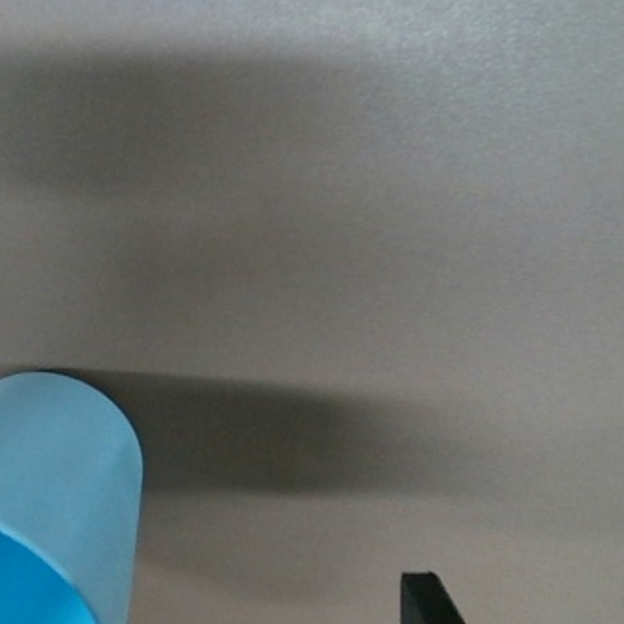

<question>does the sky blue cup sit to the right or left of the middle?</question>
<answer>left</answer>
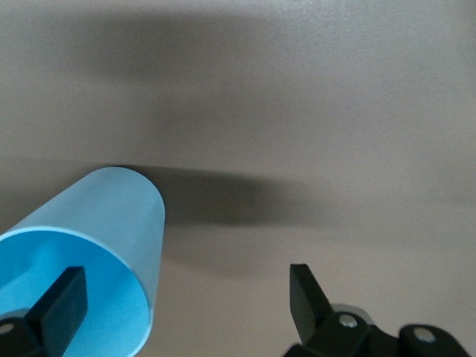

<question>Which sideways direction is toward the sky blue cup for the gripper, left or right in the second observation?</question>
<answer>left</answer>
